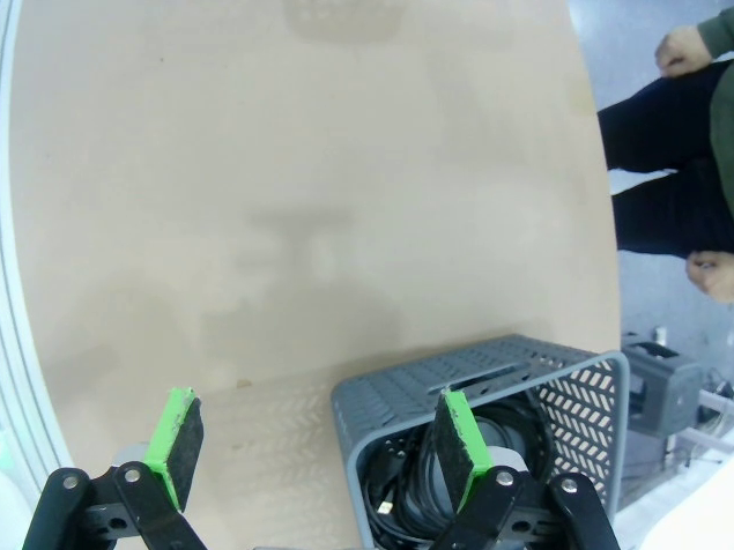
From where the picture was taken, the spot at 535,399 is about thirty-eight centimetres away.
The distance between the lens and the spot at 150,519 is six centimetres.
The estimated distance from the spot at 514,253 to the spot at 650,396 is one hundred twenty-five centimetres.
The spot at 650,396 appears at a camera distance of one hundred eighteen centimetres.
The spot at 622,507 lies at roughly one hundred sixty-three centimetres from the camera.
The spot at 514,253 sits thirty-eight centimetres from the camera.
